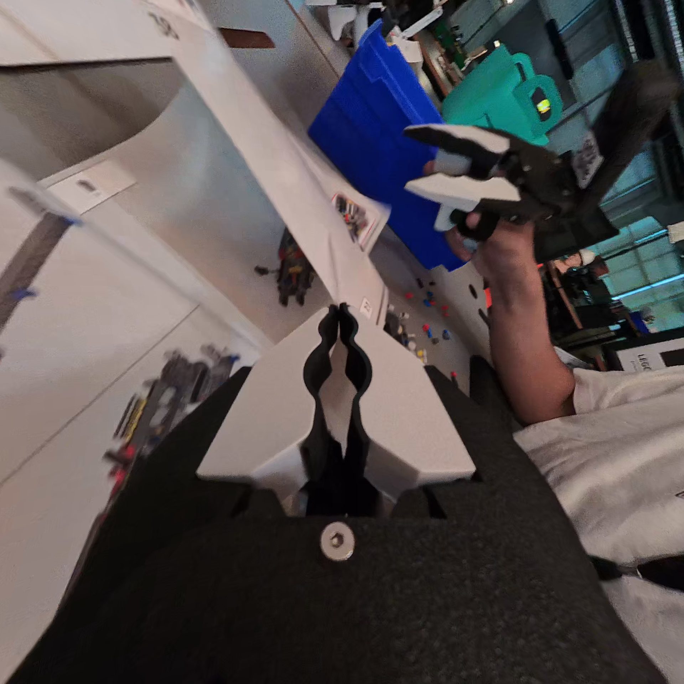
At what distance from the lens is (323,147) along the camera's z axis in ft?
1.184

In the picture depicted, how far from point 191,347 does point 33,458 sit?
70 mm

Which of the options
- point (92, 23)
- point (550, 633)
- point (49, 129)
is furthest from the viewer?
point (92, 23)

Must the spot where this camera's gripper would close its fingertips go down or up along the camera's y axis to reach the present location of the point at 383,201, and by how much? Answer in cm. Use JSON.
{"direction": "up", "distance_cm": 18.1}

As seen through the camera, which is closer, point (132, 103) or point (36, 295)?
point (36, 295)

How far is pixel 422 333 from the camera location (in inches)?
15.17

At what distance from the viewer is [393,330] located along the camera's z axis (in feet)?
0.979

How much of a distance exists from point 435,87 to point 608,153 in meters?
2.536

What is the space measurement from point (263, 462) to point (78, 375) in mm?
106

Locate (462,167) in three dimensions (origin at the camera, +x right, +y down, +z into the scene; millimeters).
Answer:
(124, -180, 297)

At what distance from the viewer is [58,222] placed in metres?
0.120

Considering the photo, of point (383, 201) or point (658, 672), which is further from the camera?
point (383, 201)

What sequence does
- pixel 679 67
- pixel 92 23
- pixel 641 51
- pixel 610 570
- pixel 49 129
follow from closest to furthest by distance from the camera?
1. pixel 49 129
2. pixel 92 23
3. pixel 610 570
4. pixel 679 67
5. pixel 641 51

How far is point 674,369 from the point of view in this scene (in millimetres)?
397

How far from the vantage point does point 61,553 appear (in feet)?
0.348

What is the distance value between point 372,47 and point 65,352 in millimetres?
551

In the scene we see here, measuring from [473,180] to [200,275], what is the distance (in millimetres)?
237

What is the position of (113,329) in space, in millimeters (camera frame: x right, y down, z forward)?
(-102, -6, 128)

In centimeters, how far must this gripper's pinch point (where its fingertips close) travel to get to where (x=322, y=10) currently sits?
75.6

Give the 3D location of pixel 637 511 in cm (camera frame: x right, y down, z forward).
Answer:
(32.9, 18.9, 32.0)

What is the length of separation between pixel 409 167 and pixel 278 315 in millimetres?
271

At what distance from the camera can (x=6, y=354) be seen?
106 millimetres

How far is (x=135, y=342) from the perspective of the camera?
0.133 meters

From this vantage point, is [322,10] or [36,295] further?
[322,10]

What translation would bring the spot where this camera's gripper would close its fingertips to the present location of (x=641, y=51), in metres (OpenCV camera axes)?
(4.379, -4.235, 4.039)

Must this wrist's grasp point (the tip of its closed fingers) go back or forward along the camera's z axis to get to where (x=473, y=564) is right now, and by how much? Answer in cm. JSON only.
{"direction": "back", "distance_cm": 10.6}

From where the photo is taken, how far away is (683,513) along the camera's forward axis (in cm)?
29.5
